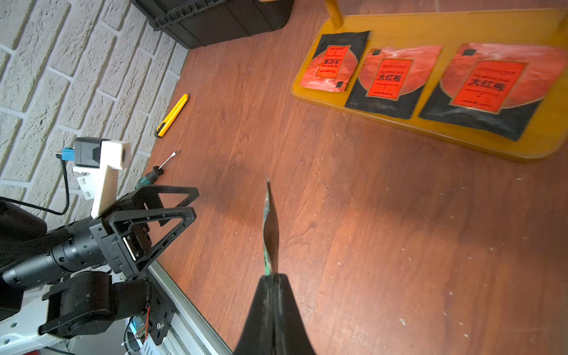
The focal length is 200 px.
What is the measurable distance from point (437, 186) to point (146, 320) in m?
0.534

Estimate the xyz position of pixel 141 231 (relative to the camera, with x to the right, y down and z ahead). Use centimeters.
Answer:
(-16.1, 6.5, 24.2)

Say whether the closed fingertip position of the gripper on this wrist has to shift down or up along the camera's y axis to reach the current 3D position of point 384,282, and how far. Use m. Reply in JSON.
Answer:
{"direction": "down", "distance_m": 0.059}

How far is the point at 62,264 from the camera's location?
0.236 meters

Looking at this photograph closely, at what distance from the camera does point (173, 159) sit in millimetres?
528

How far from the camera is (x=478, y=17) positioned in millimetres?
218

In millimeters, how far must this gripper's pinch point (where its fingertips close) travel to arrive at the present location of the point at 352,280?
178

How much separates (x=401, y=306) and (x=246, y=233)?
0.221m

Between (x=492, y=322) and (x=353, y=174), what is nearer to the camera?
(x=492, y=322)

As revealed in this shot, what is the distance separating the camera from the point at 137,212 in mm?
224

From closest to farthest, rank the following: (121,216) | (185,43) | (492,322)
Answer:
(492,322) < (121,216) < (185,43)

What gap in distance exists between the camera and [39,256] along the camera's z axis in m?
0.231

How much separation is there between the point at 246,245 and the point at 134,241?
156mm

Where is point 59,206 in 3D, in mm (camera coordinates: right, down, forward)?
(-576, 82, 534)

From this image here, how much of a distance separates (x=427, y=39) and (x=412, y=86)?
0.062 meters

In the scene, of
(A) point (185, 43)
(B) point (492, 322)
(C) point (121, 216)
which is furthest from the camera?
(A) point (185, 43)

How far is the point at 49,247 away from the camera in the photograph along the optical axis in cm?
23.4

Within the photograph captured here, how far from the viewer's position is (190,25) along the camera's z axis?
0.513 metres

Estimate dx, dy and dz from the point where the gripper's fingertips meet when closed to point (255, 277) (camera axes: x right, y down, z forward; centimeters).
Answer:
(-2.9, 9.6, 20.9)

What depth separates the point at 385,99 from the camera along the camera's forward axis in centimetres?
24.9

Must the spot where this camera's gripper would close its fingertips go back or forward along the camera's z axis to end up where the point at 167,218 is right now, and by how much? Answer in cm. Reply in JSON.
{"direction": "forward", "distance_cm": 13.8}

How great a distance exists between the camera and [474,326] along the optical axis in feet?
0.574

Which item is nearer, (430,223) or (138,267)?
(430,223)

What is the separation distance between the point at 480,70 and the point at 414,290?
21.8 centimetres

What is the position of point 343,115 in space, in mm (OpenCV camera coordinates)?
(100, -79, 288)

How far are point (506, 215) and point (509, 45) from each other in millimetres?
154

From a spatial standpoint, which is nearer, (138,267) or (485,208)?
(485,208)
